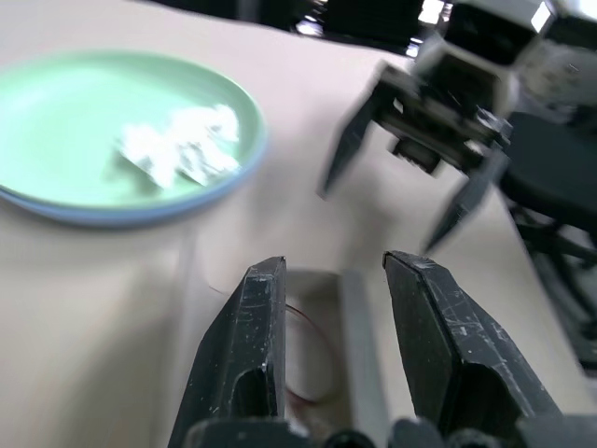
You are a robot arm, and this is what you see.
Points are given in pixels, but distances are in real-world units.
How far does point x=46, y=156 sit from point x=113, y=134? about 45 millimetres
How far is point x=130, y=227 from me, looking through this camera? about 220 millimetres
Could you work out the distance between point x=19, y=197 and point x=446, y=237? about 224 millimetres
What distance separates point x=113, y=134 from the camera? about 259 millimetres
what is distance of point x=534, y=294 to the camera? about 250 millimetres
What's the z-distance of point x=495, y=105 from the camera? about 194 millimetres
